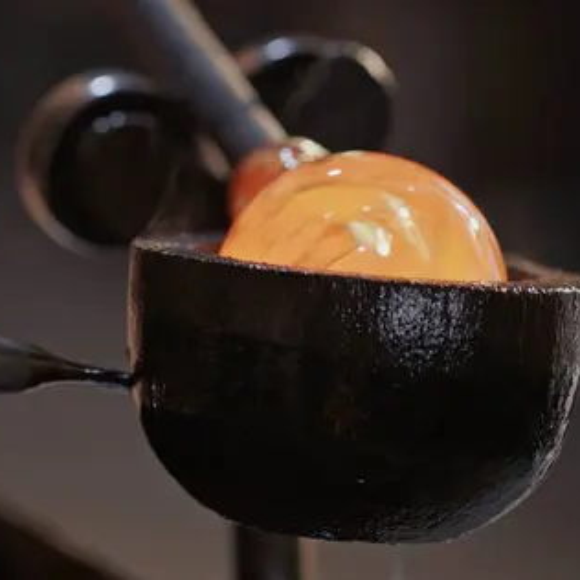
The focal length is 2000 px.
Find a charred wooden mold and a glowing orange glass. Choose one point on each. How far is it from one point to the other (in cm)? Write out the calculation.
Charred wooden mold: pixel (353, 390), depth ≈ 45.8 cm
Glowing orange glass: pixel (360, 221), depth ≈ 48.7 cm
Difference across the image ≈ 4.0 cm
Depth difference = 48.7 − 45.8 = 2.9 cm
Distance = √(difference across the image² + depth difference²) = √(4.0² + 2.9²) = 4.9 cm
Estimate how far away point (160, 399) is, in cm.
49.5
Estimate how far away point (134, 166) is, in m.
0.647
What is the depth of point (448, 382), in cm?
45.6
